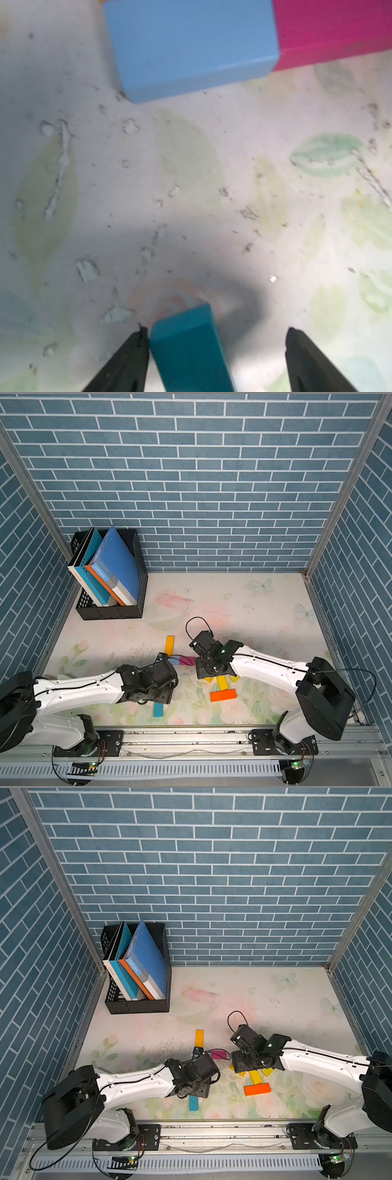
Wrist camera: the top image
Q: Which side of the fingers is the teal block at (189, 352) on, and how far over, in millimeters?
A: Around 12 mm to the left.
